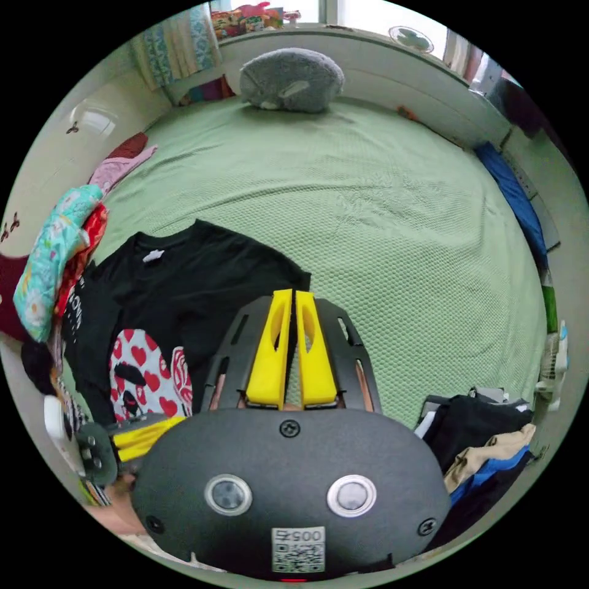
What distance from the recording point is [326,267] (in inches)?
9.46

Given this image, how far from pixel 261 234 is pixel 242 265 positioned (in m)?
0.063

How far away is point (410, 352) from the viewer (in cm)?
20.5

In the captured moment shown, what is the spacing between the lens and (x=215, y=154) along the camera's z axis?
1.137 feet

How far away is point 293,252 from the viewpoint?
25.1cm

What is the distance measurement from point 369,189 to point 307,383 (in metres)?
0.379

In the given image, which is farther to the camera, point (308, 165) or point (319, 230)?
point (308, 165)

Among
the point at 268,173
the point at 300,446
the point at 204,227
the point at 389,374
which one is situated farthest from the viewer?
the point at 268,173

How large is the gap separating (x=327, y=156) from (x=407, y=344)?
1.438ft

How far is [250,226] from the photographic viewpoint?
0.268m

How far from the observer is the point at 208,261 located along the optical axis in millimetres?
246

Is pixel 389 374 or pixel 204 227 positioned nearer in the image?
pixel 389 374

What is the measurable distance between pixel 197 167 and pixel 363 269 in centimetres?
47.9

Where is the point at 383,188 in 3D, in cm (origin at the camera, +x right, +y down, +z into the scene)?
(18.9, -23.5, 29.9)

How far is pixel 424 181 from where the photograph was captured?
306mm

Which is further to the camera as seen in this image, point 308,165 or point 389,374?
point 308,165

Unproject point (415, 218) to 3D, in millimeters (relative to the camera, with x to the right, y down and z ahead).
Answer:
(238, -158, 273)

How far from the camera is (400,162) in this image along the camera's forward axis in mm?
330

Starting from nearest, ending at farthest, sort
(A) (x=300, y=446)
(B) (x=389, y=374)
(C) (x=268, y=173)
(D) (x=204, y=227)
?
(A) (x=300, y=446), (B) (x=389, y=374), (D) (x=204, y=227), (C) (x=268, y=173)

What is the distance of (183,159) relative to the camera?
1.161ft

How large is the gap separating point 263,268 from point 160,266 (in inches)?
7.79

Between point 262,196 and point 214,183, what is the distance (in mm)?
131

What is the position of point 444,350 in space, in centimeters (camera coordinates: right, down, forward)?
(23.1, 8.2, 19.9)
